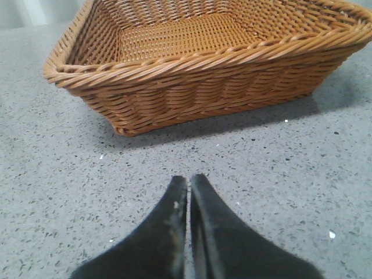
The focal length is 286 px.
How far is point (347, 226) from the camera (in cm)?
14.9
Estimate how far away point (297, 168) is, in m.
0.186
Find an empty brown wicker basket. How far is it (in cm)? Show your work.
Pixel: (204, 87)
Edges: (43, 68), (336, 68)
Apparent size = 336 - 43 = 293 px
Physical size: about 20.7 cm
Depth = focal length * physical size / apparent size = 286 * 20.7 / 293 = 20.2 cm
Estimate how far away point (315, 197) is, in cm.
16.6
